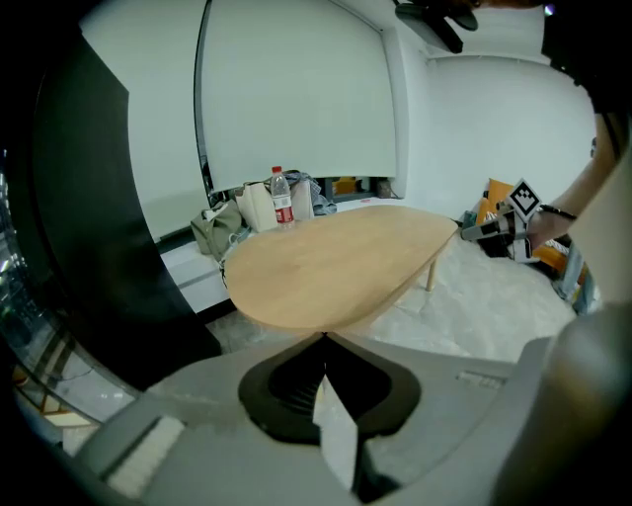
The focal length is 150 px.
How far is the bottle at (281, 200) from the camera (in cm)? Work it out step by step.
Physical size ≈ 18.0 cm
Edges: (276, 167), (285, 222)
Size in the image = √((285 − 276)² + (222 − 167)²) = 56 px
Distance from the camera = focal length × physical size ÷ size in the image = 150 × 18.0 ÷ 56 = 48.2 cm
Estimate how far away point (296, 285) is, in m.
0.27
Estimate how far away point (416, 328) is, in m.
0.59
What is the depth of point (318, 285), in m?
0.26
